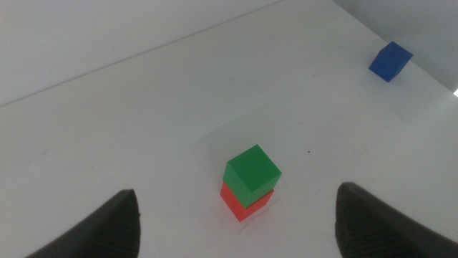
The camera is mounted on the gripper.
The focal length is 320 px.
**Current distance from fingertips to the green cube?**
11.1 in

